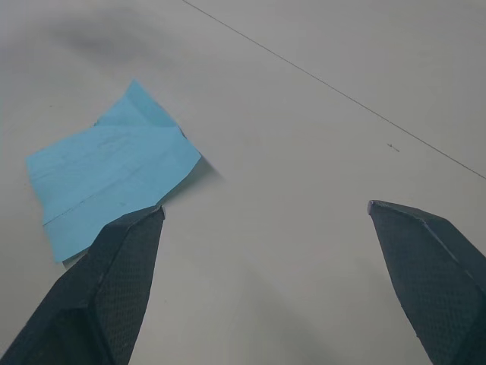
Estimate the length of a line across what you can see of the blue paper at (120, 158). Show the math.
True span ≈ 12.4 cm
Edge pixels: (44, 214), (173, 121)
Span in pixels = √((173 - 44)² + (214 - 121)²) = 159 px
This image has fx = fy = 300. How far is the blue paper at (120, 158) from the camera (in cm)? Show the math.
Distance = focal length × true span / span in pixels = 300 × 12.4 / 159 = 23.4 cm
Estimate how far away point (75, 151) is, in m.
0.251
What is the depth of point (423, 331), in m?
0.073
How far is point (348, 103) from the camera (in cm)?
27.0
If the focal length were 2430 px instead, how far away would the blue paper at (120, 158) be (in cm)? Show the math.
Distance = focal length × true span / span in pixels = 2430 × 12.4 / 159 = 189.5 cm
